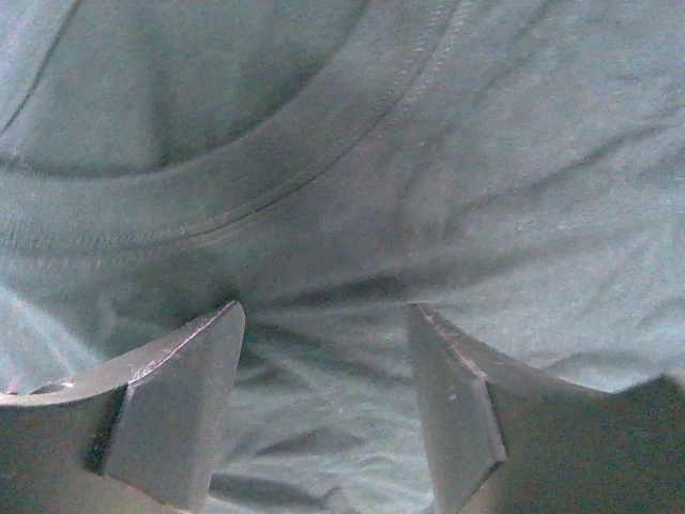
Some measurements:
**Question:** The spot at pixel (472,453) is it farther from camera than the spot at pixel (186,69)?
(a) Yes (b) No
**Answer:** b

**Question:** In terms of distance to the camera, which is greater: the spot at pixel (137,398) or the spot at pixel (125,291)?
(a) the spot at pixel (137,398) (b) the spot at pixel (125,291)
**Answer:** b

**Question:** Distance of the spot at pixel (467,174) from camera < 36cm?
(a) Yes (b) No
**Answer:** a

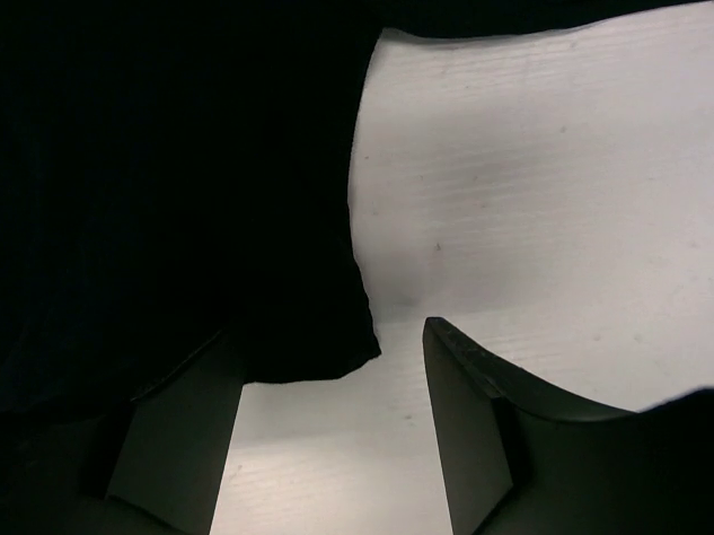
**Question:** The spot at pixel (626,259) is it farther from camera than the spot at pixel (421,78)?
(a) Yes (b) No
**Answer:** a

**Question:** In terms of distance to the camera, which is greater: the spot at pixel (352,422) or the spot at pixel (450,485)?
(a) the spot at pixel (352,422) (b) the spot at pixel (450,485)
**Answer:** a

**Question:** Distance of the spot at pixel (565,335) from camera < 7cm?
(a) No (b) Yes
**Answer:** a

